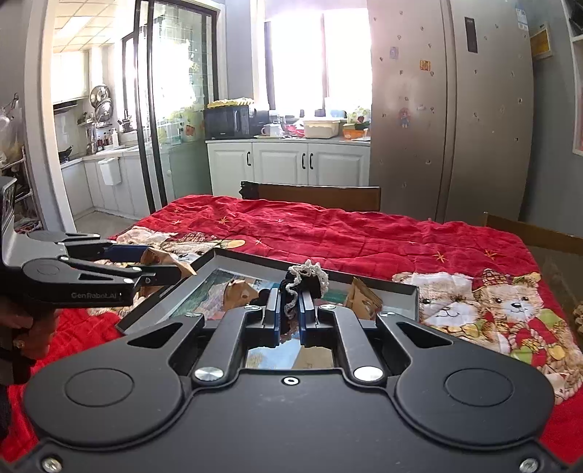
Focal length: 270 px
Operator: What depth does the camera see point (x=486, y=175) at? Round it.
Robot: 112 centimeters
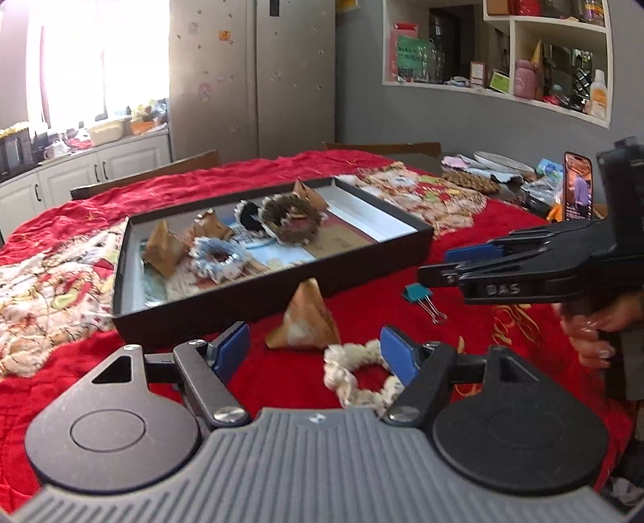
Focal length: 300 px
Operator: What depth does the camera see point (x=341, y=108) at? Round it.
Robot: 163 centimeters
